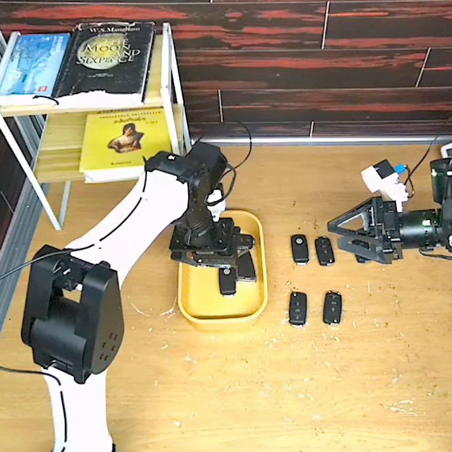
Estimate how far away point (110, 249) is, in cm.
53.7
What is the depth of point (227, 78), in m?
1.098
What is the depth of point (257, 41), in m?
1.029
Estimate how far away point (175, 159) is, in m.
0.683
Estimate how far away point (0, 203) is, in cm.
108.8
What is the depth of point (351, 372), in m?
0.879
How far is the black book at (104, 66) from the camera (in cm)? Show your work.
Edges: (61, 66), (148, 66)
Physical size ≈ 15.1 cm
Size in pixels = 148 - 61 = 87 px
Focal length ≈ 490 px
Distance from the camera = focal length * physical size / size in pixels = 490 * 15.1 / 87 = 85.0 cm
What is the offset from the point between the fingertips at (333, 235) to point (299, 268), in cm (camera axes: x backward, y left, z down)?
-23.7, 3.1, 8.7
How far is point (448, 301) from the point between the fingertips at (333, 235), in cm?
34.9
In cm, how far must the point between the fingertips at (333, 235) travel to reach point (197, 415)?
38.4
